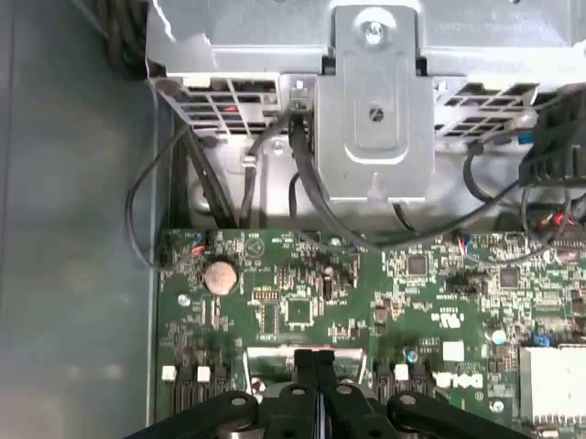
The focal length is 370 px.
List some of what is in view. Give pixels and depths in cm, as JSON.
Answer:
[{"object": "silvery drive cage", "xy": [376, 91], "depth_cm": 15.1}]

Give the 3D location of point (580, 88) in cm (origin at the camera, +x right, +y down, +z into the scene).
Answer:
(12.9, -6.1, 16.1)

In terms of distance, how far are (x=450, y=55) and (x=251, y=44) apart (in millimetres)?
85

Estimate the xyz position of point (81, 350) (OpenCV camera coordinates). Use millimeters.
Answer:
(-87, 53, 150)

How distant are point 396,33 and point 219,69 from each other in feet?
0.25

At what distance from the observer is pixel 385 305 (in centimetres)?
22.6

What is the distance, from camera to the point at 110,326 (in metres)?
0.17

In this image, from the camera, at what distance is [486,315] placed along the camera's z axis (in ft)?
0.74

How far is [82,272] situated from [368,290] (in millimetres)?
157

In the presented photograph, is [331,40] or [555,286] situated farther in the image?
[555,286]

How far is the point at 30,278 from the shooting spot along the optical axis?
0.12 m

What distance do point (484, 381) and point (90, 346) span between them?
0.22 metres

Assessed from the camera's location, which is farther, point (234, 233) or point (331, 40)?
point (234, 233)

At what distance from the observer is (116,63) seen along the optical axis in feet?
0.55

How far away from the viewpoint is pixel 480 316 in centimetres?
22.6

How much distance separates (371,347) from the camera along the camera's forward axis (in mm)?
225

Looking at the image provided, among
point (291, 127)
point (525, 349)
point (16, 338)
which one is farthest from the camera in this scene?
point (525, 349)

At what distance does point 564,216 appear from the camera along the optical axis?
21.7cm
